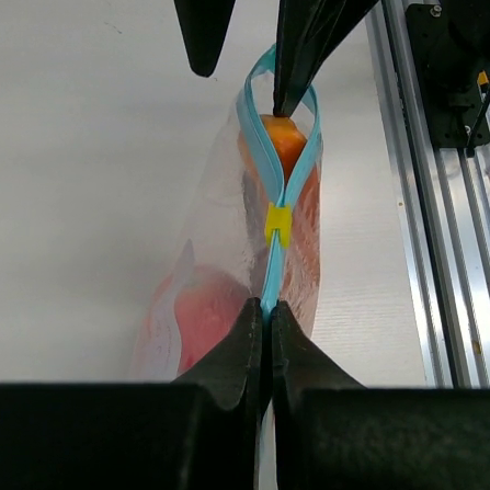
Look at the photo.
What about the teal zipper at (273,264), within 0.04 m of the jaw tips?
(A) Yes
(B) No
(A)

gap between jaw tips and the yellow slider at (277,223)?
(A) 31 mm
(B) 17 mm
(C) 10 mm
(A)

